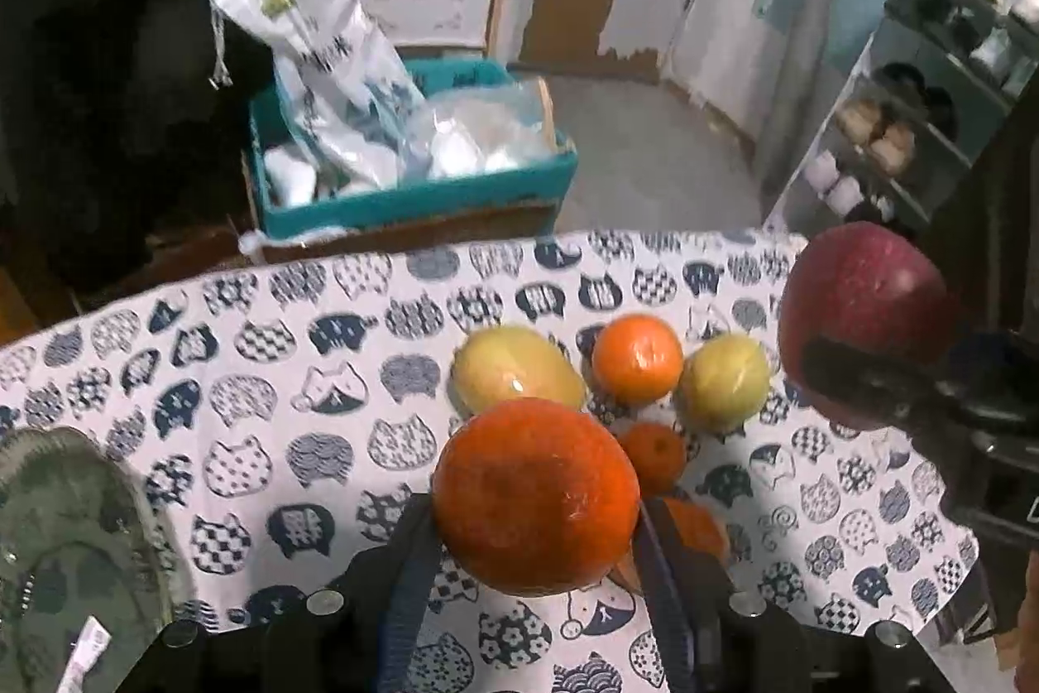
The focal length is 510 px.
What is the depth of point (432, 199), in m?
0.485
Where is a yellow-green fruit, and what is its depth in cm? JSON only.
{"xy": [501, 363], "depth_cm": 28.7}
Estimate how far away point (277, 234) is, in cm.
42.8
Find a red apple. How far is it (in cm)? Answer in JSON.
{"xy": [859, 285], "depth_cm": 12.8}
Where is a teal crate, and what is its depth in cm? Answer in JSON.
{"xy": [547, 180], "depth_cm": 54.5}
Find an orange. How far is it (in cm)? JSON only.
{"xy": [533, 490], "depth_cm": 10.0}
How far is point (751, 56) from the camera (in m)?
1.355
